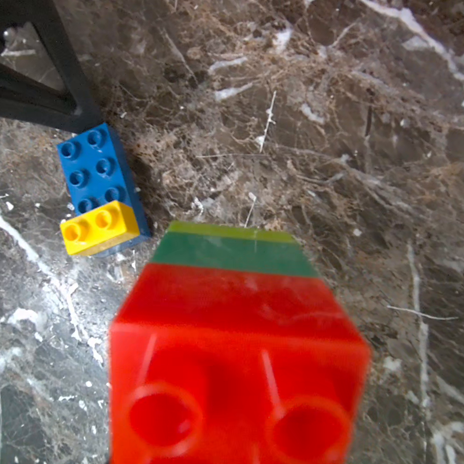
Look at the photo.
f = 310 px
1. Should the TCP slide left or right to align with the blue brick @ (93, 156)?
Should be left.
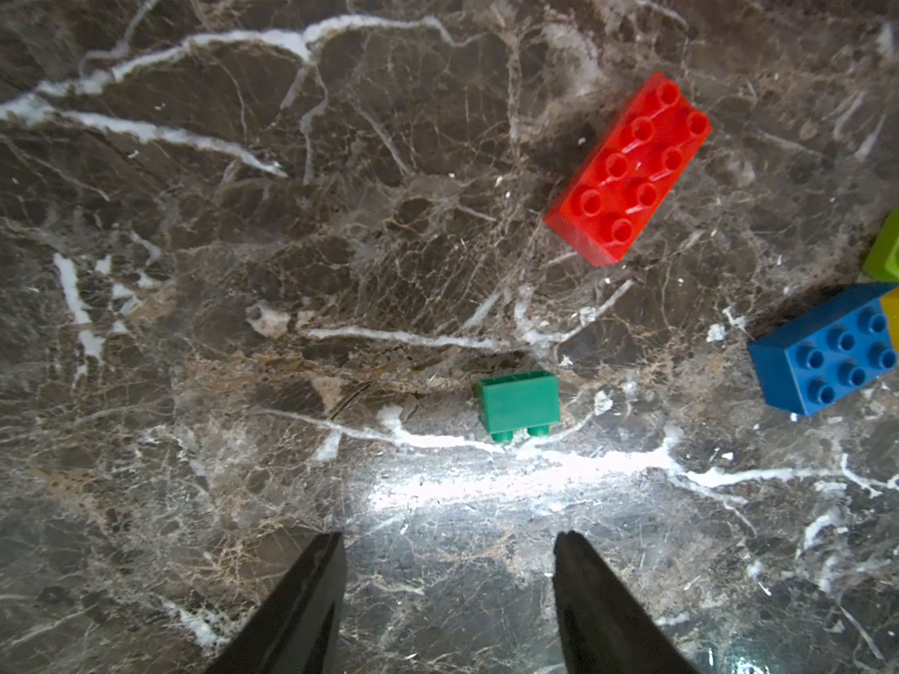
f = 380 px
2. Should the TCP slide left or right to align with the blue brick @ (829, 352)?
Should be right.
